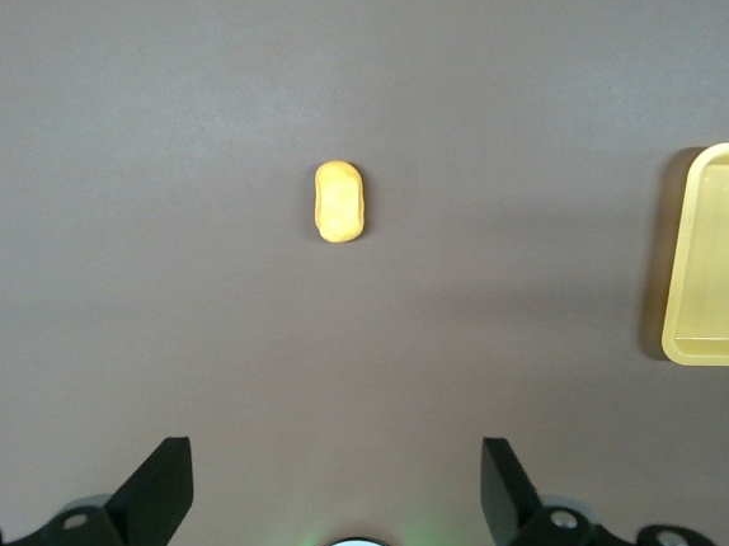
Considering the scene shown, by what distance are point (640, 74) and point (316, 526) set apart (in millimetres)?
711

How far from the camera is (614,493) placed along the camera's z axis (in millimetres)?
656

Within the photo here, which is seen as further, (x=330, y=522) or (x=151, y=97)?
(x=330, y=522)

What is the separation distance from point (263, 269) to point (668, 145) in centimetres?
49.6

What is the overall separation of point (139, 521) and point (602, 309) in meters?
0.60

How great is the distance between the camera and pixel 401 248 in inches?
23.59

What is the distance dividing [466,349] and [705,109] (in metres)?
0.38

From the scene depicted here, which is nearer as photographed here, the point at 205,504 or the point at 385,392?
the point at 385,392

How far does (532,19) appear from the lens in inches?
20.97

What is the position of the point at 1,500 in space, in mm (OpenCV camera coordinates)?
(-541, 340, 724)

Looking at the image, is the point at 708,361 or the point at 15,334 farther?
the point at 15,334

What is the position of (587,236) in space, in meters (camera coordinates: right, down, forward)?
(0.265, -0.043, 0.583)

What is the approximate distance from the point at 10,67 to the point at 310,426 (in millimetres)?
567

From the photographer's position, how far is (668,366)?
61.3 cm

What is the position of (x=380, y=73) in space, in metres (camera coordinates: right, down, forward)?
(0.018, -0.224, 0.555)

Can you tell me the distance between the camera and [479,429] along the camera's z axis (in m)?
0.65

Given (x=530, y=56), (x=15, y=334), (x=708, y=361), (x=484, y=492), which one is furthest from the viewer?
(x=15, y=334)

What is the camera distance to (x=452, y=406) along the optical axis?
0.64 metres

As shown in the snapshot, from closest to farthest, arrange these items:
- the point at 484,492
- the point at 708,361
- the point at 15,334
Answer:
the point at 484,492
the point at 708,361
the point at 15,334

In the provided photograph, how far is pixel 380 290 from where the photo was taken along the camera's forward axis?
0.61 meters

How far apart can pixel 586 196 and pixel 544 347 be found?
192 millimetres

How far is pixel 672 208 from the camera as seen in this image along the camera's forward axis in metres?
0.57

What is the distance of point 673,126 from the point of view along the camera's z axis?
21.68 inches
